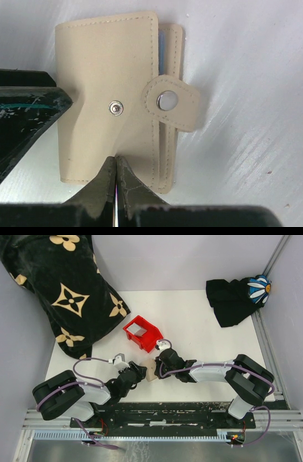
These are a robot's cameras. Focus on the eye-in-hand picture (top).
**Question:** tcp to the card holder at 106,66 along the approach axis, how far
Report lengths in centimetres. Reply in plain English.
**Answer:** The approach-axis offset between the TCP and the card holder at 106,66 is 3.5 cm.

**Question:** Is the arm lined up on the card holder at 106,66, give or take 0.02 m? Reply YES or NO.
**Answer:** NO.

